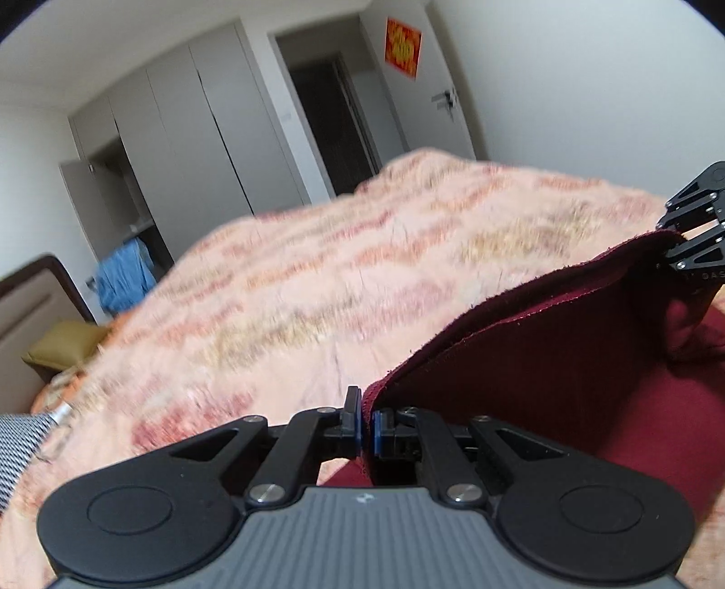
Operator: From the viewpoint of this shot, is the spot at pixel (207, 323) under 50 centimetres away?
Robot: no
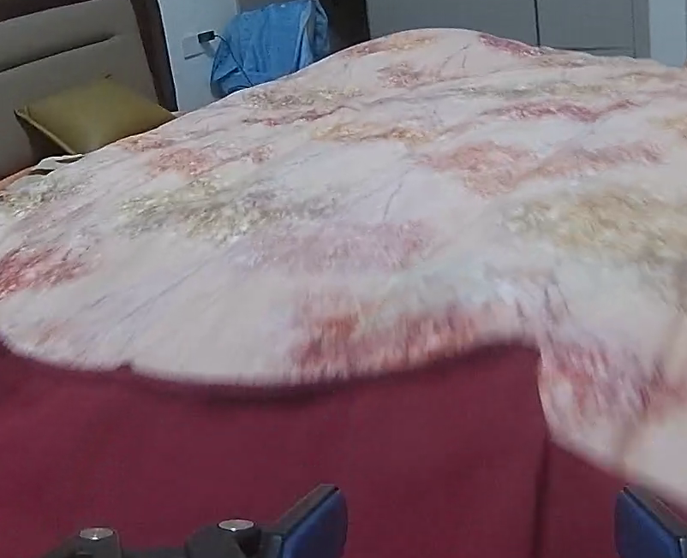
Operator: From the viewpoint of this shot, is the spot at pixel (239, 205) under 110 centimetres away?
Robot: yes
